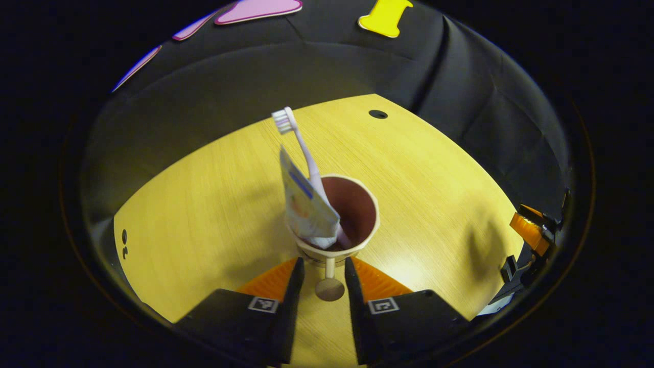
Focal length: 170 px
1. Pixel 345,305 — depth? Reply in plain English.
Approximately 16.1 centimetres.
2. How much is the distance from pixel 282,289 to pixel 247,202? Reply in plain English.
19.5 centimetres or so.
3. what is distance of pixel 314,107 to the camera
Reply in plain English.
About 39.8 centimetres from the camera.
